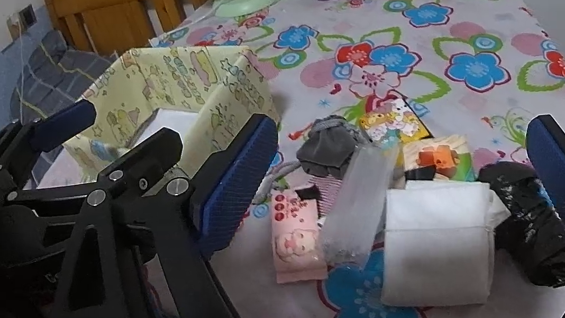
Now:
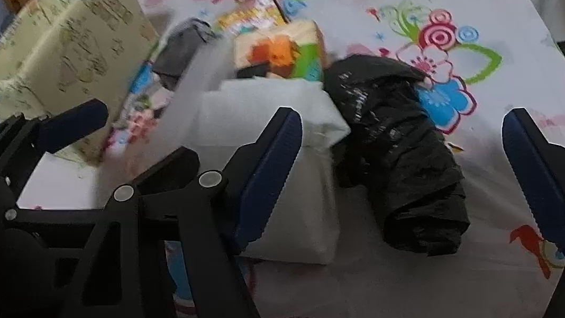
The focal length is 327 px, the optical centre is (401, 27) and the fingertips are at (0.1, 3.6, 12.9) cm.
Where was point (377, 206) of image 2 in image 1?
[527, 260]
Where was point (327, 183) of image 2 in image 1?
[491, 250]
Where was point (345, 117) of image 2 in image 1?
[506, 207]
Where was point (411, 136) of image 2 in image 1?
[542, 215]
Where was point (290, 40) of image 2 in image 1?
[450, 149]
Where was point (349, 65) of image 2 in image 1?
[498, 170]
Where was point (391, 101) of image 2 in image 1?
[528, 194]
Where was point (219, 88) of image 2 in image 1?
[403, 187]
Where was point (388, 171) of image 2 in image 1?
[531, 238]
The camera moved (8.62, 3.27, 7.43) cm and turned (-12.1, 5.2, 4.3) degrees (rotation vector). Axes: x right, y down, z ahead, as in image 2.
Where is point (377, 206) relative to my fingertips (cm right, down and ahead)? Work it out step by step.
Same point in image 1: (527, 260)
Lens distortion: too large to triangulate
Depth by eye ≈ 12.7 cm
Right of the camera ≈ -1.0 cm
Down from the camera ≈ 7.8 cm
From the fingertips = (right, down, depth) - fingertips = (-1.0, 7.8, 12.7) - (0.1, 3.6, 12.9) = (-1.1, 4.2, -0.2) cm
Would closing now pinch that exact spot? no
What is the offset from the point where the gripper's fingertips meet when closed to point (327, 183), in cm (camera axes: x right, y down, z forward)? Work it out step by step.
Same point in image 1: (491, 250)
Lens distortion: too large to triangulate
Depth by eye ≈ 13.3 cm
Right of the camera ≈ -3.4 cm
Down from the camera ≈ 7.0 cm
From the fingertips = (right, down, depth) - fingertips = (-3.4, 7.0, 13.3) - (0.1, 3.6, 12.9) = (-3.5, 3.4, 0.4) cm
Would closing now pinch that exact spot? no
